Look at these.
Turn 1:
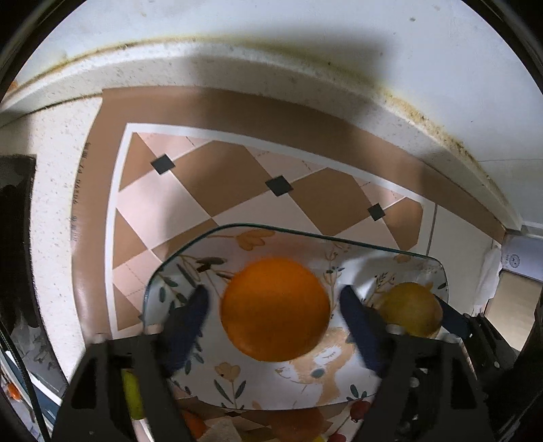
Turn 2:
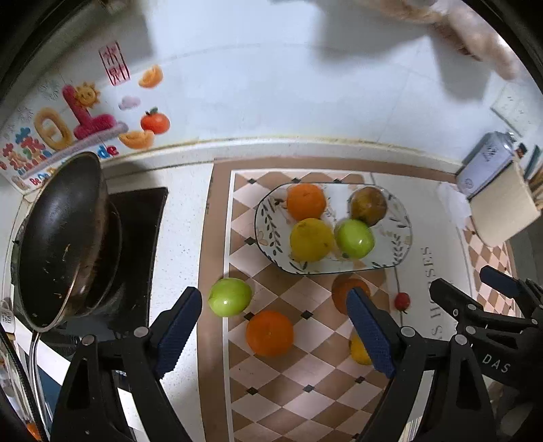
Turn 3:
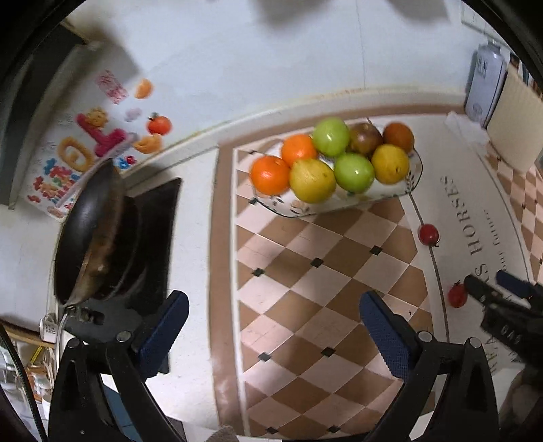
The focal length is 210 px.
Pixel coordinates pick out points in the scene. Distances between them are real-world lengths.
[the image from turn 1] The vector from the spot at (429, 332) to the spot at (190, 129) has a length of eight inches.
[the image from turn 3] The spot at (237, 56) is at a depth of ten inches.
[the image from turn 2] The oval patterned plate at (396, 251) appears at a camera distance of twelve inches.
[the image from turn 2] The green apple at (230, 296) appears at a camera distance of ten inches.
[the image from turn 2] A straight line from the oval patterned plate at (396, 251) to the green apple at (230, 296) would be eleven inches long.
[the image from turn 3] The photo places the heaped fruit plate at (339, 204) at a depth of eleven inches.
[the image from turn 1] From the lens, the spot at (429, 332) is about four inches away.
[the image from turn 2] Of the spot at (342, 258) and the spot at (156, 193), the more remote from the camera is the spot at (156, 193).
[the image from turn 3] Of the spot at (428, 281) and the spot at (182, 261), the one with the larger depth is the spot at (182, 261).
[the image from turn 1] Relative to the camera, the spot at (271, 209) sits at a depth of five inches.
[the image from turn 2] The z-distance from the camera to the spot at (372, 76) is nine inches.
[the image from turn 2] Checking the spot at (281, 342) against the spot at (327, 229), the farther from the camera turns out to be the spot at (327, 229).
